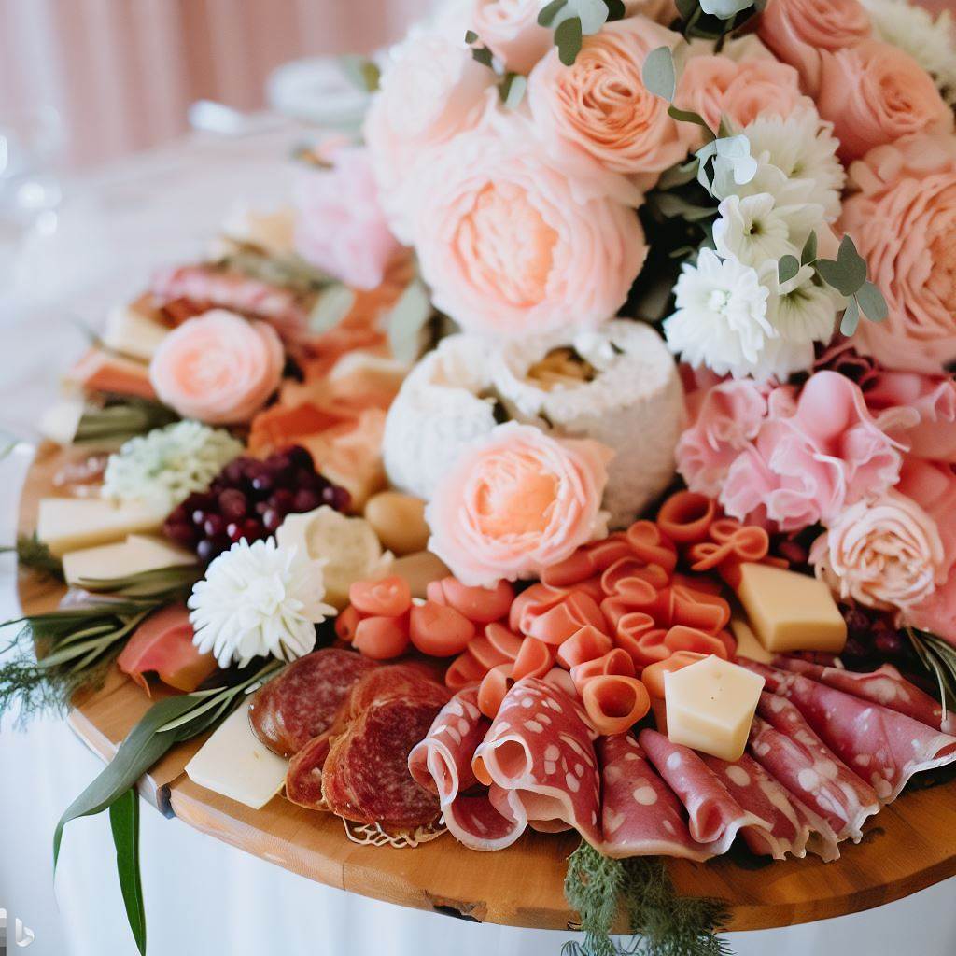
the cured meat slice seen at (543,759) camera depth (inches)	23.1
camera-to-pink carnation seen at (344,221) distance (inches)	34.2
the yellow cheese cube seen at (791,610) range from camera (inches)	26.3
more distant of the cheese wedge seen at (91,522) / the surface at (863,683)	cheese wedge seen at (91,522)
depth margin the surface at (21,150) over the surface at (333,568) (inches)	13.1
